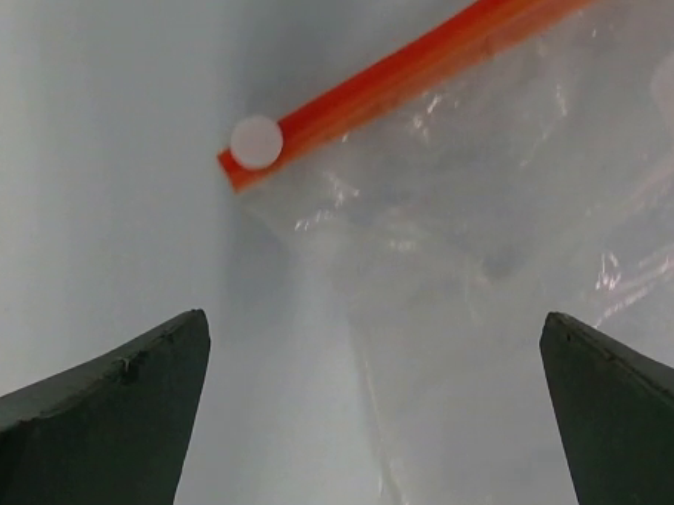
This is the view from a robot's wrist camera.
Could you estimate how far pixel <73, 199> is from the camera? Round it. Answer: 0.21 m
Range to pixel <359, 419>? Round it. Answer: 0.23 m
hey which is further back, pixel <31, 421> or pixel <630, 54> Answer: Pixel <630, 54>
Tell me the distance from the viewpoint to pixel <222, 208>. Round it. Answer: 0.21 m
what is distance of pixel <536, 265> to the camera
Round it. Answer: 0.22 m
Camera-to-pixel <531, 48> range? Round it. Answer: 0.20 m
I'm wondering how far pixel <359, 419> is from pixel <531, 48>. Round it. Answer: 0.15 m
